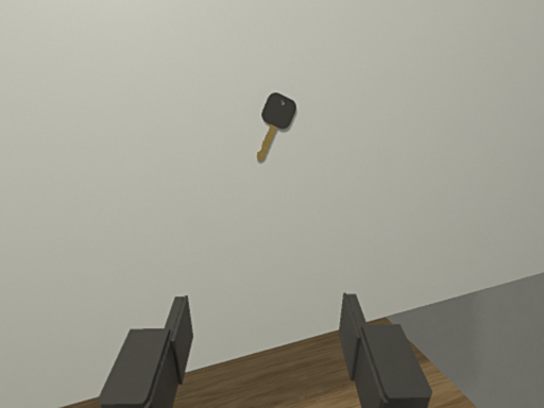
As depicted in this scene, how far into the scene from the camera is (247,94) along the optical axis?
0.278 m

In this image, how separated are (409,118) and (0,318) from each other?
0.389 metres

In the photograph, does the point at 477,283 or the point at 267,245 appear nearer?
the point at 267,245

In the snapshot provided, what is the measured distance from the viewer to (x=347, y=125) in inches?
11.86

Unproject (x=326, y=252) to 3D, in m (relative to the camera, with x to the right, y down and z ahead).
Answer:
(0.052, 0.046, 0.323)

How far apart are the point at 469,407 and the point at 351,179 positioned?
51.9 centimetres

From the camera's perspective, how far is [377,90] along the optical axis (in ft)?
0.986

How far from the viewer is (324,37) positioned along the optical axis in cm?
28.1

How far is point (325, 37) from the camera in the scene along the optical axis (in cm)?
28.2

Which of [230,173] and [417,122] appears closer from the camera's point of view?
[230,173]

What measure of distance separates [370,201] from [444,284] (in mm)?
132

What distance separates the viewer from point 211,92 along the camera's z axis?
0.891 ft

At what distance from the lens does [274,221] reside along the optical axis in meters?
0.305

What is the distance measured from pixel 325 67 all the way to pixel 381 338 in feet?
0.771

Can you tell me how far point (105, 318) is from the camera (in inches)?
11.45

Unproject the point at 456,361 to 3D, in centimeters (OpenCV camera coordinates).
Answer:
(81.6, 69.8, 149.4)

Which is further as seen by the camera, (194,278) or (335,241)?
(335,241)
